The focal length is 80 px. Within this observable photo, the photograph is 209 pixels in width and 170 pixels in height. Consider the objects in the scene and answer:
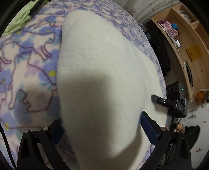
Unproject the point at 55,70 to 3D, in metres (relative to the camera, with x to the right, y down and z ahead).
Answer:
(-0.081, -0.031, 0.114)

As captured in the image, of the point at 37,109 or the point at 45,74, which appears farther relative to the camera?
the point at 45,74

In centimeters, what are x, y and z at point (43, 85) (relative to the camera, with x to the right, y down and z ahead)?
(-9.2, -0.4, 9.6)

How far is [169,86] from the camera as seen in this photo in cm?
23.9

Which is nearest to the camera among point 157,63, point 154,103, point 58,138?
point 58,138

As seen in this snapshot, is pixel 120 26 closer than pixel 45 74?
No

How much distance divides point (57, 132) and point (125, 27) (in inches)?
20.59

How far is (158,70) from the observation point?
0.46 metres

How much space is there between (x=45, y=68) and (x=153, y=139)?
0.581 feet

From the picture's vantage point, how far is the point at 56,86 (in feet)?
0.36

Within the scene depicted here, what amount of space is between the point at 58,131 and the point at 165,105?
223 millimetres

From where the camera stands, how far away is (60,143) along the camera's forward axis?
0.278 ft

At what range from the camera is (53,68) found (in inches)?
4.44

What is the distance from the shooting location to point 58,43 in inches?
4.98

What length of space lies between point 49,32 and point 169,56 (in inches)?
48.80

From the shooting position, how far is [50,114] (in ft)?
0.30

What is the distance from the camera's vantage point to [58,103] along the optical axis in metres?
0.10
